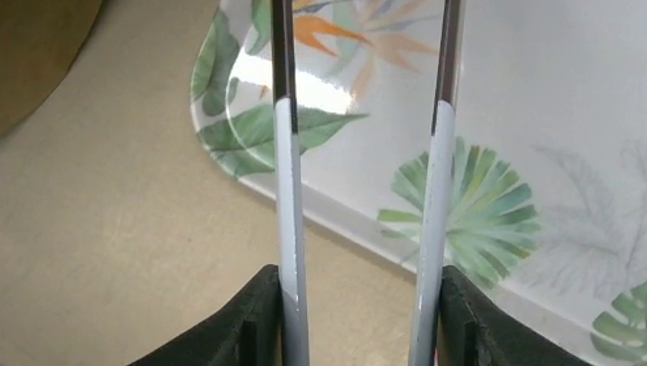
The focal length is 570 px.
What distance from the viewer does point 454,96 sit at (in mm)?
207

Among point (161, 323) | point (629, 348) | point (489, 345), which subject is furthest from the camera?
point (161, 323)

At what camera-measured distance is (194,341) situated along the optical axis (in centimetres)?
9.4

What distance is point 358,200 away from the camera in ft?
0.883

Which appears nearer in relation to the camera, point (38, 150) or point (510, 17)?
point (510, 17)

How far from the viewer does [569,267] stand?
0.248 m

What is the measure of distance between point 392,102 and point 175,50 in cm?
11.2

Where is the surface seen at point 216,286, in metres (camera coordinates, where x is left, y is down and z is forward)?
(0.054, 0.053, 0.289)

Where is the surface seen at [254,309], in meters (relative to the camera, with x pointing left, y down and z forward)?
(0.013, 0.024, 0.109)

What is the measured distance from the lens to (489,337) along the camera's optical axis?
9.1 cm

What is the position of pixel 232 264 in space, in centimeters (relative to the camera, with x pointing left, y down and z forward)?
(4.5, 4.1, 28.7)

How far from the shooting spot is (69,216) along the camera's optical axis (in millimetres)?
304

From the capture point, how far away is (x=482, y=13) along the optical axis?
0.838 ft

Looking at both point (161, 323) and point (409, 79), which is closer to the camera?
point (409, 79)

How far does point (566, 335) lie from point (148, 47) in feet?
0.808

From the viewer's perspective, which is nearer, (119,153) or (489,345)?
(489,345)

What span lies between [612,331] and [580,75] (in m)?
0.117

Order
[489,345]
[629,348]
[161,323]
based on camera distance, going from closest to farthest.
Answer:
[489,345] < [629,348] < [161,323]

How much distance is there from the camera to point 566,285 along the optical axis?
24.8 centimetres

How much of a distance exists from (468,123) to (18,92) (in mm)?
231

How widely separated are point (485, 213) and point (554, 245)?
3.4cm

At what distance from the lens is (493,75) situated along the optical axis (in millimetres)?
254

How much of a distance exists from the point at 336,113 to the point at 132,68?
0.354 ft
